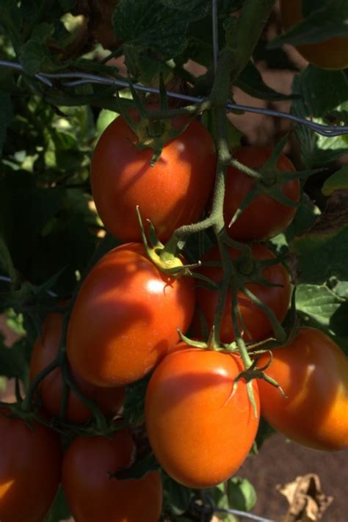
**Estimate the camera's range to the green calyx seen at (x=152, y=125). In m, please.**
0.495 metres.

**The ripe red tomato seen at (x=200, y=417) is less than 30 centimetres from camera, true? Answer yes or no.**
No.

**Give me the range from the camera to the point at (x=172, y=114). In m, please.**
0.491 metres.

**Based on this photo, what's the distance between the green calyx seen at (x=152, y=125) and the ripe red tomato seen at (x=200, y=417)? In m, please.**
0.147 metres.

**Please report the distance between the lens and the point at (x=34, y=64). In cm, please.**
54.4 centimetres.

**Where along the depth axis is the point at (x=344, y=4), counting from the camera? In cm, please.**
40.6 centimetres.

